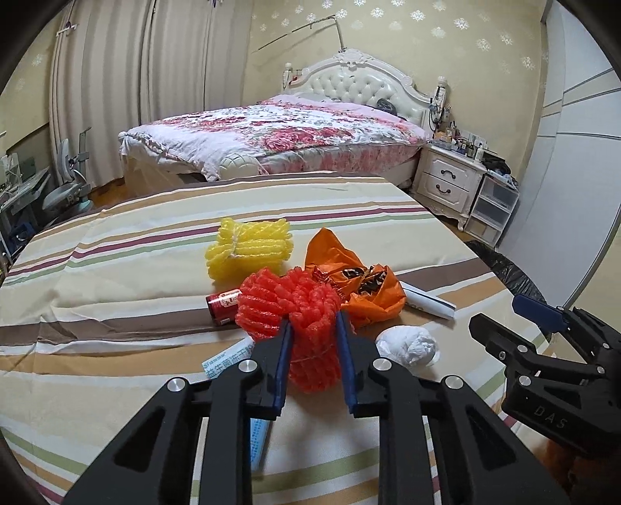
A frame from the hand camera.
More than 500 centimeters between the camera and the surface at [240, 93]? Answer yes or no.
No.
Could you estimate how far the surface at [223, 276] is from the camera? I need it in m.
0.186 meters.
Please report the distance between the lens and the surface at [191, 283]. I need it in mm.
197 millimeters.
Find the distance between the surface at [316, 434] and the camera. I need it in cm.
11.7 centimeters.
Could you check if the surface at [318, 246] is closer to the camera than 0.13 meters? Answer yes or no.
No.
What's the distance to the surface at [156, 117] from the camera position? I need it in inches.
71.7 inches.
